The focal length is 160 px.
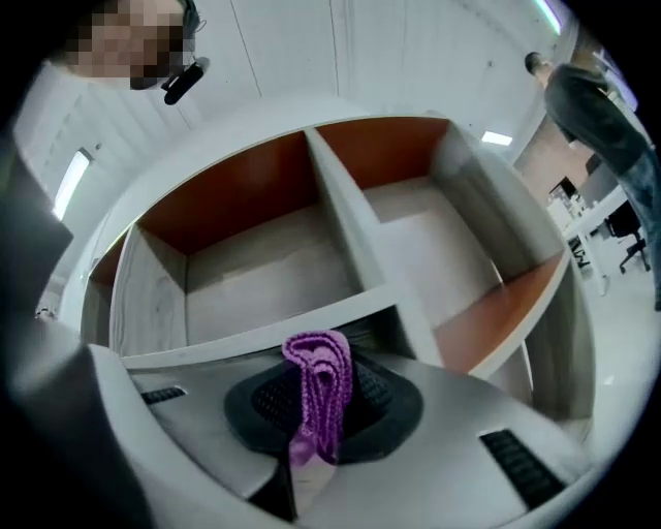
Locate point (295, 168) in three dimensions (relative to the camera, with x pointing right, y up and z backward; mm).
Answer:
(-49, 135, -198)

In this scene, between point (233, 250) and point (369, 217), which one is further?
point (233, 250)

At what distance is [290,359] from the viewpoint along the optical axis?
7.8 centimetres

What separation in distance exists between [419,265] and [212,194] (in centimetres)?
31.9

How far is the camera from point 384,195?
10.39 inches

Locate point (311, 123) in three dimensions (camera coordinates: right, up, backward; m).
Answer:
(-0.063, 0.460, -0.405)

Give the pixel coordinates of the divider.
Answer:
(356,231)

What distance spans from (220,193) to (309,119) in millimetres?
477

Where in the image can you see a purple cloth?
[317, 384]

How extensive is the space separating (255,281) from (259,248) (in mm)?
56

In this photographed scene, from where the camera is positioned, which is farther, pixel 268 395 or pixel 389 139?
pixel 389 139

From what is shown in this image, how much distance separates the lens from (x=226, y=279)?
0.23 meters

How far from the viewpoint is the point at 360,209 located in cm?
9.3

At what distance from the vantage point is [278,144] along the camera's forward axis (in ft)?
0.52

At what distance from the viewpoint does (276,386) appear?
0.205 ft

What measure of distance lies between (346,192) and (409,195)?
22.4 cm

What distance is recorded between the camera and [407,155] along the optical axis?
0.740ft

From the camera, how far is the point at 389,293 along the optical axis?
7.2 centimetres
